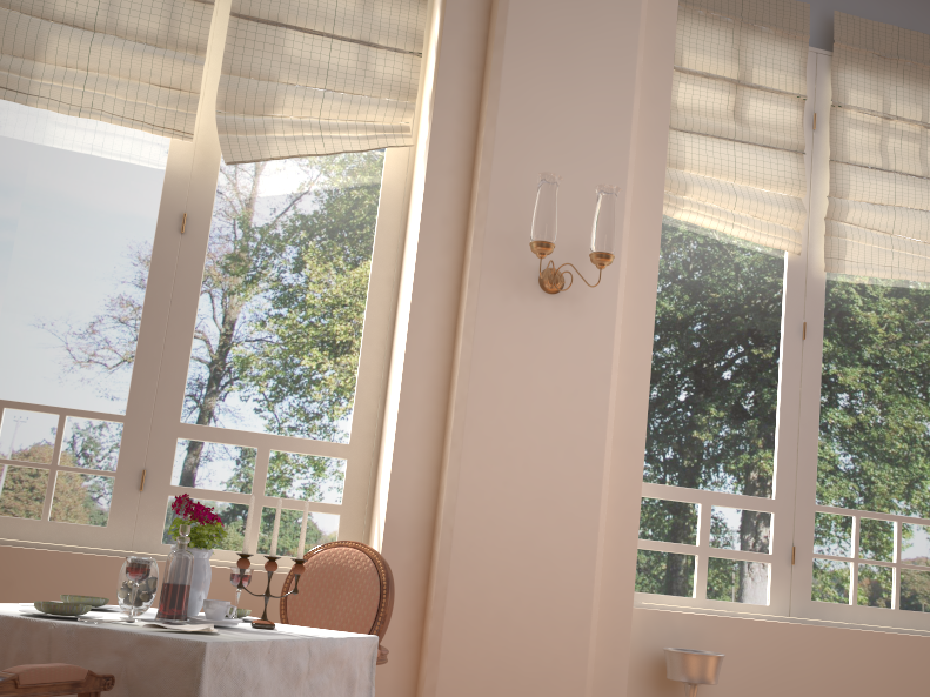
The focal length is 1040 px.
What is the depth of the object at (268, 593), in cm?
257.2
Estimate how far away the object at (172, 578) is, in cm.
240.9
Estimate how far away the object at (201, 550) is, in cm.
255.3
